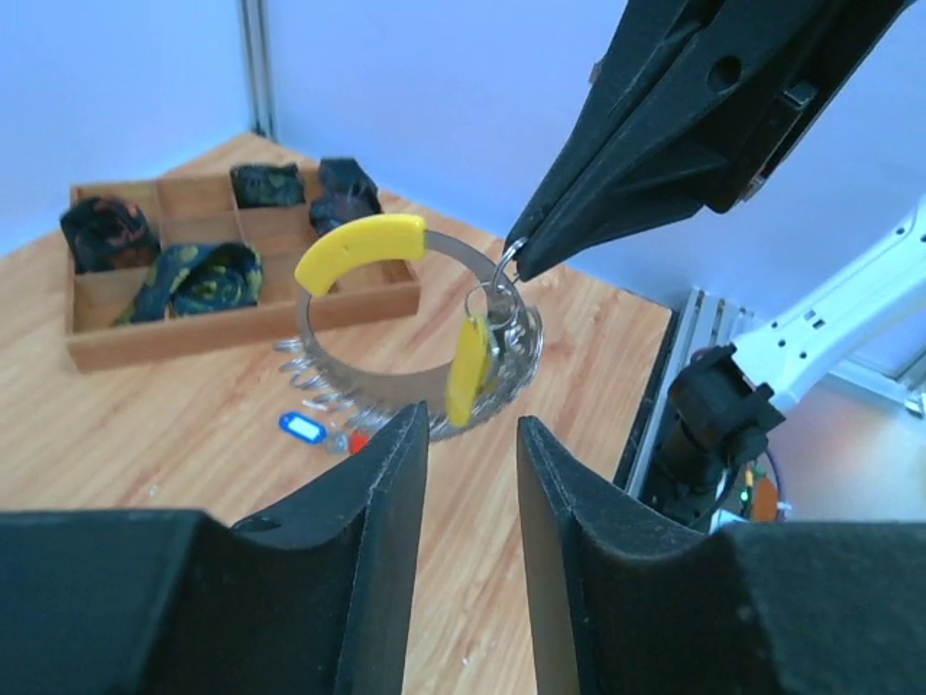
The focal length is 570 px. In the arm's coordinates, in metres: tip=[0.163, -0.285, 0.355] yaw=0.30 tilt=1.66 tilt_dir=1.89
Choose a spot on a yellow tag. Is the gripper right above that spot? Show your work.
Yellow tag: pixel (466, 369)
Where the gripper would land: below the picture
Error right in the picture ≈ 0.001 m
Error up in the picture ≈ 0.037 m
Picture right, in the arm's axes = (cos(yaw), sin(yaw)) = (cos(0.30), sin(0.30)) = (0.955, 0.296)
Picture up, in the arm's axes = (-sin(yaw), cos(yaw)) = (-0.296, 0.955)
Move = error right · picture right + error up · picture up = 0.001 · (0.955, 0.296) + 0.037 · (-0.296, 0.955) = (-0.010, 0.036) m
Goal = tip + move = (0.163, -0.285) + (-0.010, 0.036) = (0.153, -0.249) m
Length of the move = √((-0.010)² + 0.036²) = 0.037 m
Lined up (within 0.02 m)? 0.037 ≥ 0.02, so no
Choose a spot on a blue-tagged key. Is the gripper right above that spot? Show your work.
Blue-tagged key: pixel (300, 426)
Where the gripper would land: below the picture
Error right in the picture ≈ -0.121 m
Error up in the picture ≈ 0.234 m
Picture right, in the arm's axes = (cos(yaw), sin(yaw)) = (cos(0.30), sin(0.30)) = (0.955, 0.296)
Picture up, in the arm's axes = (-sin(yaw), cos(yaw)) = (-0.296, 0.955)
Move = error right · picture right + error up · picture up = -0.121 · (0.955, 0.296) + 0.234 · (-0.296, 0.955) = (-0.185, 0.188) m
Goal = tip + move = (0.163, -0.285) + (-0.185, 0.188) = (-0.022, -0.097) m
Length of the move = √((-0.185)² + 0.188²) = 0.264 m
Lined up (within 0.02 m)? 0.264 ≥ 0.02, so no
